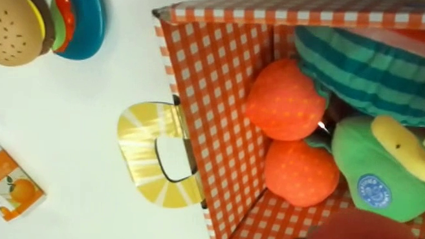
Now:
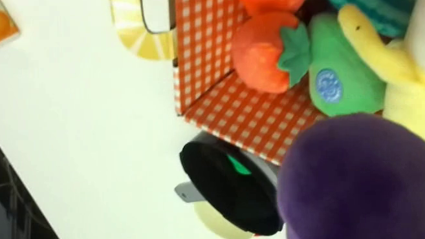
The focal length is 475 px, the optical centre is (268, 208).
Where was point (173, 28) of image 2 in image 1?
[195, 171]
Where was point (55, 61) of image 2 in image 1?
[83, 213]
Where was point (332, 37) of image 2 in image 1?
[365, 141]
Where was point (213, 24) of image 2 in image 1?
[235, 155]
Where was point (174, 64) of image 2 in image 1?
[204, 206]
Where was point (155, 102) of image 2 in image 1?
[188, 232]
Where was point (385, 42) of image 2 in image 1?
out of view
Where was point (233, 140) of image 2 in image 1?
out of view
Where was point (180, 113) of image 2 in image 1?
out of view
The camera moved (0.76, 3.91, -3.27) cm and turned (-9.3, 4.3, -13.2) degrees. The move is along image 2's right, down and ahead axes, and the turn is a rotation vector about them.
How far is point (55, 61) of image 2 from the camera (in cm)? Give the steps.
In image 1: (83, 213)
Lens distortion: small
With the camera's turn undone = (83, 213) rotated by (9.3, -4.3, 13.2) degrees = (50, 86)
Disparity in y = 86 - 61 = 25 px
Pixels from centre = 86 - 208 = -122 px
Depth = (focal length × move down - pixels from centre × move ahead) / disparity = (475 × 3.91 - (-122) × (-3.27)) / 25 = (1857.25 - 398.94) / 25 = 1458.31 / 25 = 58.3 cm
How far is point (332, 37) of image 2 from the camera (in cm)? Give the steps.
In image 1: (365, 141)
Lens distortion: small
With the camera's turn undone = (365, 141) rotated by (9.3, -4.3, 13.2) degrees = (353, 83)
Disparity in y = 83 - 37 = 46 px
Pixels from centre = 83 - 208 = -125 px
Depth = (focal length × move down - pixels from centre × move ahead) / disparity = (475 × 3.91 - (-125) × (-3.27)) / 46 = (1857.25 - 408.75) / 46 = 1448.5 / 46 = 31.5 cm
